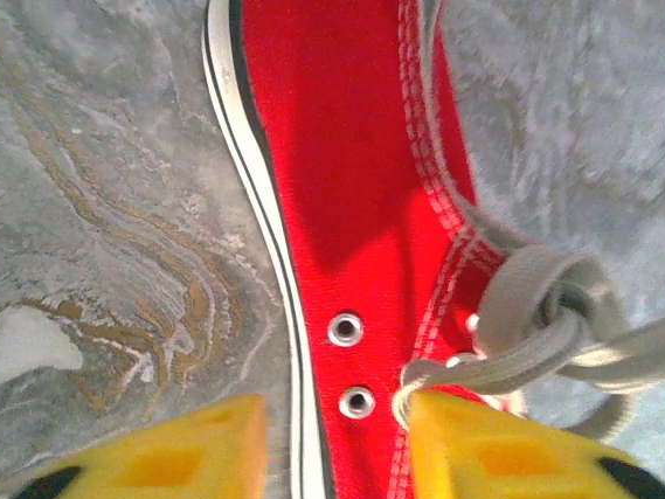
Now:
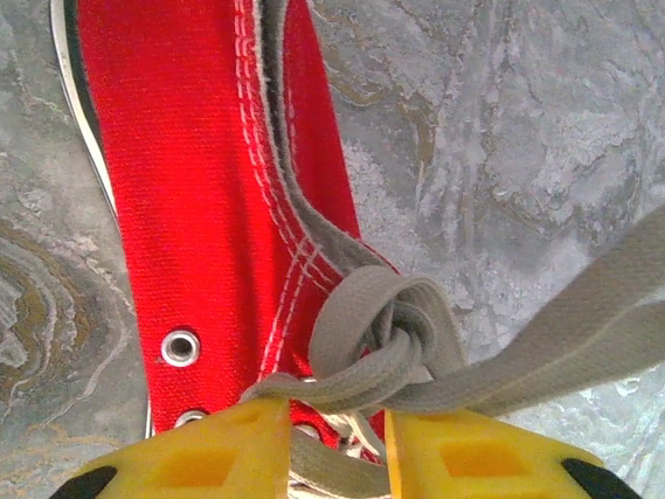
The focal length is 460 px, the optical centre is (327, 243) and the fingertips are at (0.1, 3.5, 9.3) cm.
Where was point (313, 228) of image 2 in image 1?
[470, 213]
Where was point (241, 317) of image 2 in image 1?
[400, 299]
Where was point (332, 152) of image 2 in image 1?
[458, 144]
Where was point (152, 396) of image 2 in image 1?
[318, 375]
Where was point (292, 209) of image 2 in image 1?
[451, 198]
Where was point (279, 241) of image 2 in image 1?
[439, 227]
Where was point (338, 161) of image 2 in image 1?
[460, 152]
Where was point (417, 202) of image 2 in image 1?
[513, 188]
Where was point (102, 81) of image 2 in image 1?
[270, 93]
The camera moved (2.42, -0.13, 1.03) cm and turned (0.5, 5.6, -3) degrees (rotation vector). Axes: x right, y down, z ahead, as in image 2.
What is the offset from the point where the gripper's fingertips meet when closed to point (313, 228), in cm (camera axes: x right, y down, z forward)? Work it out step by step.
Same point in image 1: (470, 213)
Lens distortion: small
Without the rotation = (470, 213) rotated by (-0.5, -5.6, 3) degrees = (423, 224)
Shift in x = 423 - 313 = 110 px
Pixels from centre = 423 - 327 = 96 px
Depth = (focal length * move right - pixels from centre * move ahead) / shift = (460 * 2.42 - 96 * 1.03) / 110 = (1113.2 - 98.88) / 110 = 1014.32 / 110 = 9.2 cm
Right of the camera = (x - centre x) * depth / focal length = (313 - 327) * 9.2 / 460 = -0.3 cm
Down from the camera = (y - centre y) * depth / focal length = (228 - 243) * 9.2 / 460 = -0.3 cm
Offset = (right, down, depth) - fingertips = (-0.3, -0.3, 9.2) - (0.1, 3.5, 9.3) = (-0.4, -3.8, -0.1) cm
Would closing now pinch that exact spot? no
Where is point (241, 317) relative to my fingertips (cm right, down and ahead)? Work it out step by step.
Same point in image 1: (400, 299)
Lens distortion: small
Without the rotation = (400, 299) rotated by (-0.5, -5.6, 3) degrees = (351, 305)
Shift in x = 351 - 241 = 110 px
Pixels from centre = 351 - 327 = 24 px
Depth = (focal length * move right - pixels from centre * move ahead) / shift = (460 * 2.42 - 24 * 1.03) / 110 = (1113.2 - 24.72) / 110 = 1088.48 / 110 = 9.9 cm
Right of the camera = (x - centre x) * depth / focal length = (241 - 327) * 9.9 / 460 = -1.9 cm
Down from the camera = (y - centre y) * depth / focal length = (317 - 243) * 9.9 / 460 = 1.6 cm
Offset = (right, down, depth) - fingertips = (-1.9, 1.6, 9.9) - (0.1, 3.5, 9.3) = (-2.0, -1.9, 0.6) cm
Would closing now pinch that exact spot? maybe
